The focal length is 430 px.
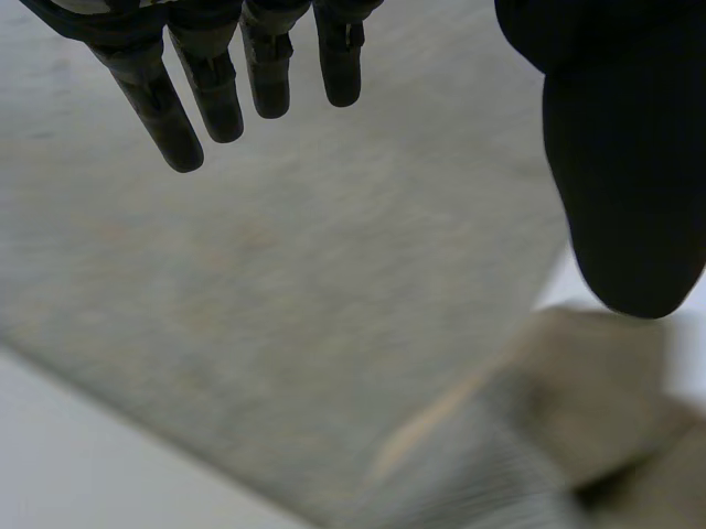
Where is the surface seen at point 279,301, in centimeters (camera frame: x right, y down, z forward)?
(-10.6, 4.7, 62.0)

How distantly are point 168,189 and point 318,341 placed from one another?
307 mm

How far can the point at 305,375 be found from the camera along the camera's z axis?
61.9 centimetres

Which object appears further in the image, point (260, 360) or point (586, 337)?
point (260, 360)

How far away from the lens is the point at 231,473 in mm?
618

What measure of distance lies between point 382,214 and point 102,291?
0.42 metres

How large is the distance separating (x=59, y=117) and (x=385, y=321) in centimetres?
55.7

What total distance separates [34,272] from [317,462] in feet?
1.61

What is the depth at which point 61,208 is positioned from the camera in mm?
620

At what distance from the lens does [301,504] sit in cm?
61.8

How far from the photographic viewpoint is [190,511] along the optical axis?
0.55 metres

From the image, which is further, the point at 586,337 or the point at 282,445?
the point at 282,445

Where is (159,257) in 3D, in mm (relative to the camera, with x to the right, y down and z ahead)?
(-279, -16, 619)

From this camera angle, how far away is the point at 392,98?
624 millimetres

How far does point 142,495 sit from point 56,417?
161 millimetres

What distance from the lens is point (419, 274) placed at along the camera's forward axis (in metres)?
0.62

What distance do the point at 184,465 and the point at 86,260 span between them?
1.059 ft

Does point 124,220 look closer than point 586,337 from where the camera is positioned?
No

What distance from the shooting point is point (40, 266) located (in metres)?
0.62

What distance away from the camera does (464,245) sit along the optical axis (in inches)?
24.48

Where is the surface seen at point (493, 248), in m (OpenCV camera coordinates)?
(0.200, -0.028, 0.622)
